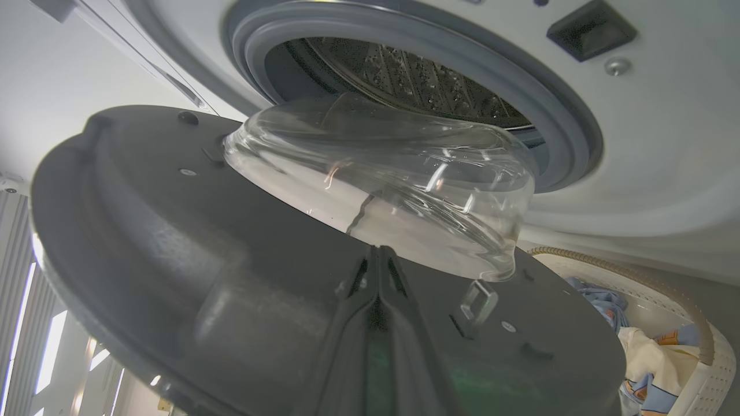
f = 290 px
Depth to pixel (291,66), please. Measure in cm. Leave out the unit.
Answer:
30.8
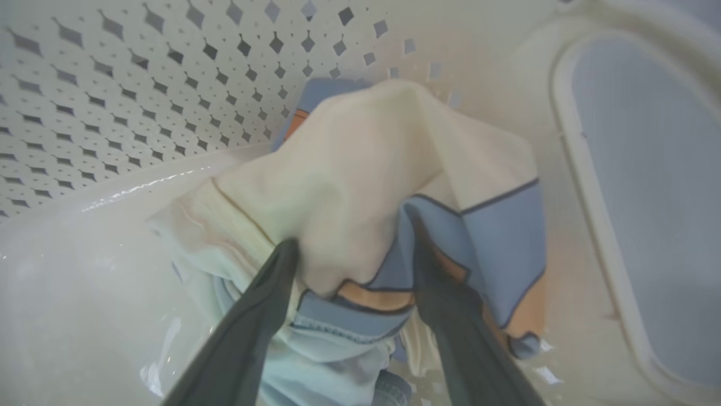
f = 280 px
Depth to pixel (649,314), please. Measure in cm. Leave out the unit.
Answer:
21.4
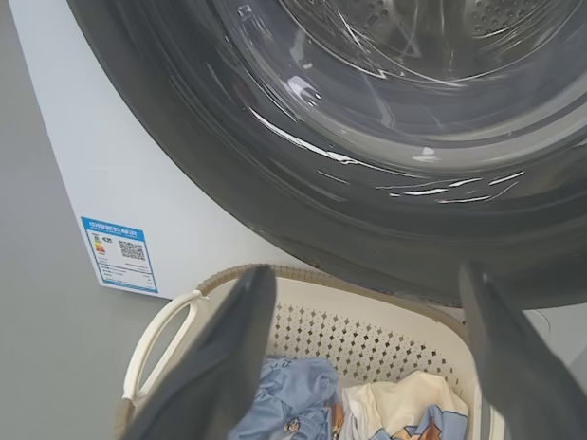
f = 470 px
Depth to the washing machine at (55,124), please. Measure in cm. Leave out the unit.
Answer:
43.5
